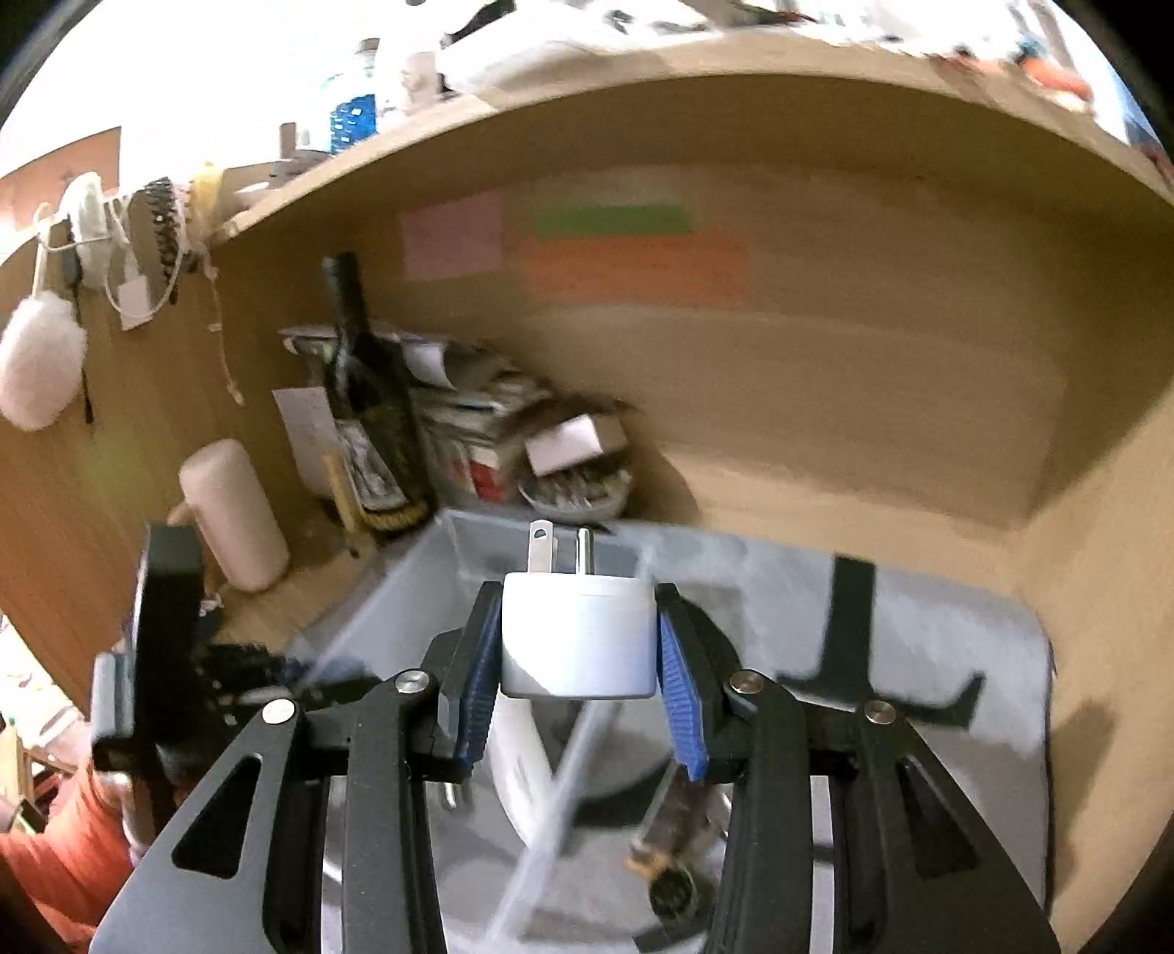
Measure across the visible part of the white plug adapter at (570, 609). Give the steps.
True span ≈ 3.5 cm
Opposite edges: (502, 609), (655, 610)
Apparent span = sqrt((655 - 502)^2 + (610 - 609)^2) = 153 px
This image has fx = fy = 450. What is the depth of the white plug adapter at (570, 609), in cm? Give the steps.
Distance = focal length * true span / apparent span = 450 * 3.5 / 153 = 10.3 cm
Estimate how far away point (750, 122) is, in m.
0.164
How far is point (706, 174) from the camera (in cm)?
29.4
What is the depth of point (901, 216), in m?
0.234
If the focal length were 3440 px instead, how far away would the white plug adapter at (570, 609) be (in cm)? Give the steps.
Distance = focal length * true span / apparent span = 3440 * 3.5 / 153 = 78.7 cm
